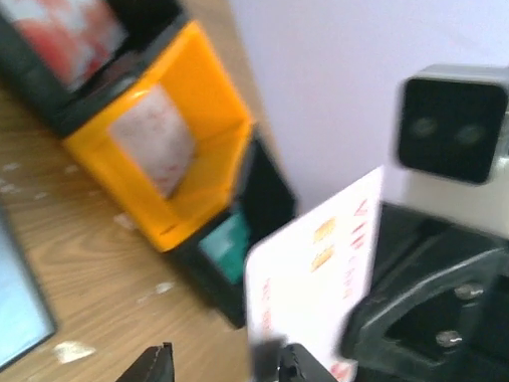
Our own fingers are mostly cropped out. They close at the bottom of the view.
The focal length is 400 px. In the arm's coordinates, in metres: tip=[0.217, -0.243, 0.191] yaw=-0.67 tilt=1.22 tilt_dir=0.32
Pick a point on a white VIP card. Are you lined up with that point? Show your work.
White VIP card: at (308, 271)
Spot straight below the gripper: (224, 369)
Gap right in the picture ≈ -0.001 m
Gap up in the picture ≈ 0.020 m
Picture right, in the arm's axes = (cos(yaw), sin(yaw)) = (cos(-0.67), sin(-0.67)) = (0.784, -0.621)
Picture up, in the arm's axes = (-sin(yaw), cos(yaw)) = (0.621, 0.784)
Move = gap right · picture right + gap up · picture up = -0.001 · (0.784, -0.621) + 0.020 · (0.621, 0.784) = (0.012, 0.016) m
Target = tip + move = (0.217, -0.243) + (0.012, 0.016) = (0.229, -0.227) m
Distance to move = √(0.012² + 0.016²) = 0.02000 m
Lined up (within 0.02 m)? 0.02000 ≥ 0.02, so no
